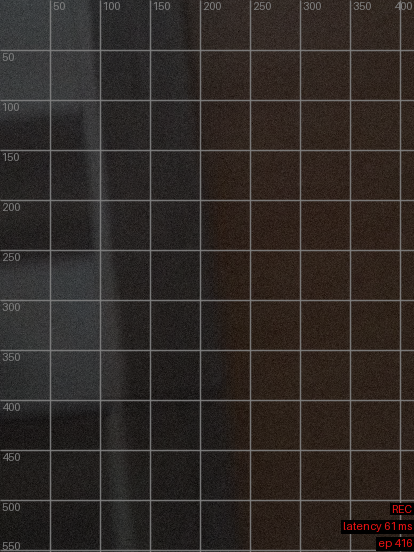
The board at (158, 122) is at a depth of 17 cm.
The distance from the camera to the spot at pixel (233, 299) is 19 cm.
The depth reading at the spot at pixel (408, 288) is 20 cm.
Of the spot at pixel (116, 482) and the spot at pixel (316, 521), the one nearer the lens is the spot at pixel (116, 482).
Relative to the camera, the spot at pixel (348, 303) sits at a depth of 20 cm.
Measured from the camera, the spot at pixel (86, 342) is 17 cm away.
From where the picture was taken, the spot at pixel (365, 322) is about 20 cm away.
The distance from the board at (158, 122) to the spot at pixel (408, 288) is 7 cm.
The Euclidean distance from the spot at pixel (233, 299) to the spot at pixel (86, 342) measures 4 cm.
